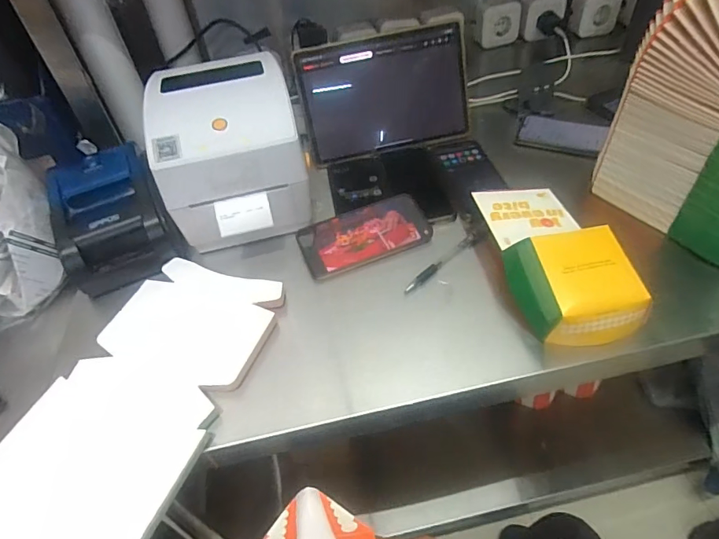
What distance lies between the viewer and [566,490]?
3.494ft

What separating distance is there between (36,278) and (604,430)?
1.136 m

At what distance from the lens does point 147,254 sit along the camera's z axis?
566 mm

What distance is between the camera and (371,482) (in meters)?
1.083

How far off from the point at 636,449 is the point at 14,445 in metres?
1.144

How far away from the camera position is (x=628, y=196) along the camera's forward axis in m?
0.575

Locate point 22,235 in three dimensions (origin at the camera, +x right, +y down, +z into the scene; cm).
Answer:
(-40.7, -4.1, 55.9)

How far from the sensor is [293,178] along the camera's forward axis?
550 millimetres

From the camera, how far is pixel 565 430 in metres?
1.079

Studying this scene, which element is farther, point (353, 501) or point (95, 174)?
point (353, 501)

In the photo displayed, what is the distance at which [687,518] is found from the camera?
3.361 feet

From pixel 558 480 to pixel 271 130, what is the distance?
3.337 ft

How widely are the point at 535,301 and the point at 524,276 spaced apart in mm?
28

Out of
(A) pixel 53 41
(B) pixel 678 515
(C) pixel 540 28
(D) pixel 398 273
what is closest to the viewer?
(D) pixel 398 273

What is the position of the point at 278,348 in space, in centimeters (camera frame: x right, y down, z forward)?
(-8.8, 8.6, 50.6)

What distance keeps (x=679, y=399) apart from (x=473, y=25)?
2.994ft

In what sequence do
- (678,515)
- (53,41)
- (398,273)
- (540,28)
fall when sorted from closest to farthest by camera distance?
(398,273), (53,41), (540,28), (678,515)

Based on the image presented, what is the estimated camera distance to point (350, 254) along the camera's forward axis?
0.568m

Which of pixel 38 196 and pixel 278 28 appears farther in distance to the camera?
pixel 278 28

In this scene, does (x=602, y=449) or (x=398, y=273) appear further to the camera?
(x=602, y=449)

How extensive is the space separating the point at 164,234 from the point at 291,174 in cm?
17.4

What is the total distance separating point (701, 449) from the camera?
993 millimetres

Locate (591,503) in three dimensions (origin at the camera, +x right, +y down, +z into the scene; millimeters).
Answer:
(555, 561, 1110)
